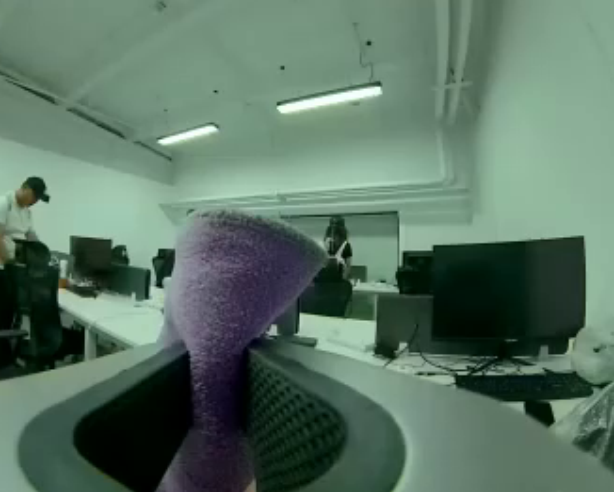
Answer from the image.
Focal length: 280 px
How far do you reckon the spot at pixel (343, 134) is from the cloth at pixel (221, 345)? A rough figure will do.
about 14 ft
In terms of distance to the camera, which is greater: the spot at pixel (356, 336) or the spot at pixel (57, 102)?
the spot at pixel (57, 102)
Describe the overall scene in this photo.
This is an office-like room with white desks, computer monitors and dark chairs under long ceiling lights. A purple, fuzzy piece of fabric stands out in the foreground between the dark jaws of the gripper. One person in a cap is on the left, and another person is in the background.
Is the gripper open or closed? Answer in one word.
Closed
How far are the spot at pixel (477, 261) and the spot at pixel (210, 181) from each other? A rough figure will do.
about 16 ft
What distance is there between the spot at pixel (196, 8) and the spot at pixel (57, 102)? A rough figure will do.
about 10 ft
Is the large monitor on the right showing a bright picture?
No, its screen is dark.
